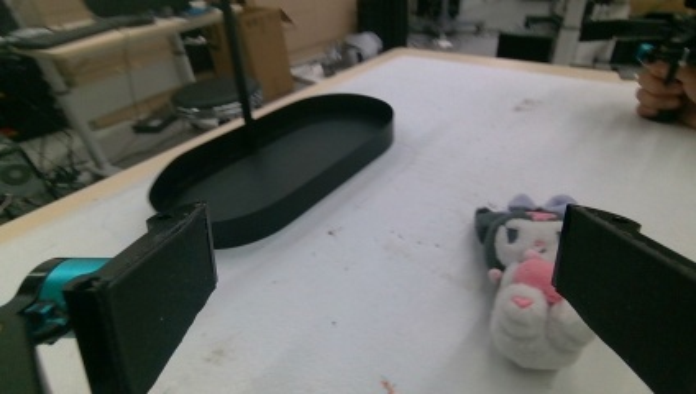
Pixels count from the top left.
<question>Say which is more distant from the camera: the spot at pixel (348, 25) or the plush toy @ (529, 278).</question>
<answer>The spot at pixel (348, 25)</answer>
<question>Say which is more distant from the camera: the spot at pixel (332, 107) or the spot at pixel (391, 291).</question>
<answer>The spot at pixel (332, 107)</answer>
<question>Say which is more distant from the camera: the spot at pixel (576, 18) or the spot at pixel (421, 61).</question>
<answer>The spot at pixel (576, 18)</answer>
<question>Say which is more distant from the camera: the spot at pixel (452, 41) or the spot at pixel (319, 122).</question>
<answer>The spot at pixel (452, 41)</answer>
<question>How distant is the spot at pixel (576, 18) from the plush toy @ (529, 278)?</question>
<answer>246.2 centimeters</answer>
